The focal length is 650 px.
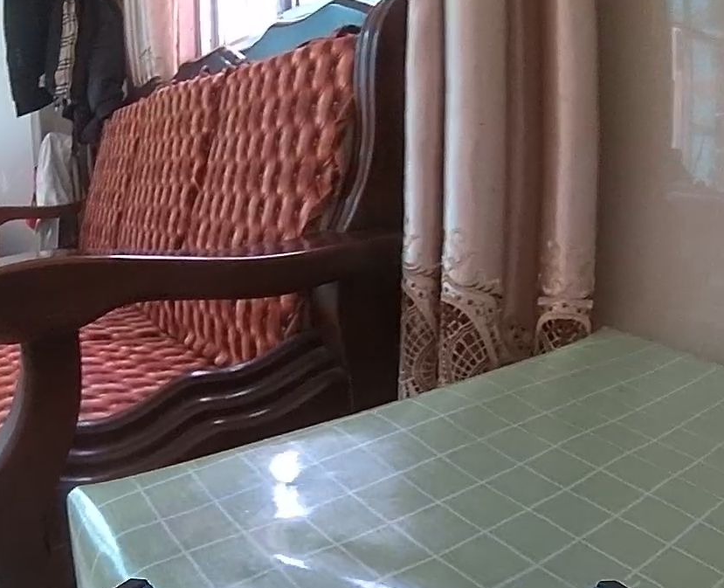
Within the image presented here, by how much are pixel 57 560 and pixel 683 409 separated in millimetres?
613

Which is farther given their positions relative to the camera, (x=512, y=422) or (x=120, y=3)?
(x=120, y=3)

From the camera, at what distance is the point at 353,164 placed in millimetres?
804

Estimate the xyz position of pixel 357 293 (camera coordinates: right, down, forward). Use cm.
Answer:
(-0.5, -0.1, 76.5)

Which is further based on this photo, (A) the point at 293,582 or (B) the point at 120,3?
(B) the point at 120,3

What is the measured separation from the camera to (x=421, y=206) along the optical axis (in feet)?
2.212

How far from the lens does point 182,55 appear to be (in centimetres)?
172.9

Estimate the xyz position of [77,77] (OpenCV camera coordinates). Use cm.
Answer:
(-88.3, -72.1, 185.6)

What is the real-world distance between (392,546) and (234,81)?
0.991 m

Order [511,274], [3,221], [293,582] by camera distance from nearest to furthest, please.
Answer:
1. [293,582]
2. [511,274]
3. [3,221]

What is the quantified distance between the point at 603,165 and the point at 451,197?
17.8 cm

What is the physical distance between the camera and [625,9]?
24.29 inches

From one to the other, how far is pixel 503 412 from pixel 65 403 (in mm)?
416

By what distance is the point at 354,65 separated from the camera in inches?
31.68

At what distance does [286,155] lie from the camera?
2.978 feet

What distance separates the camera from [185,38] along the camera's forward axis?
1.730m

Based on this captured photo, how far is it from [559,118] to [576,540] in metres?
0.453

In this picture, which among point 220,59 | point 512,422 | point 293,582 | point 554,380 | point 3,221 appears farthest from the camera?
point 3,221

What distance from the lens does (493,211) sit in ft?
2.121

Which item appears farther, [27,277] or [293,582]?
[27,277]

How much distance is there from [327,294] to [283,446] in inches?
15.69

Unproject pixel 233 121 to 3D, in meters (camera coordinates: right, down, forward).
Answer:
(-0.218, -0.302, 1.089)

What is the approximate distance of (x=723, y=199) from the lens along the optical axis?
0.557m
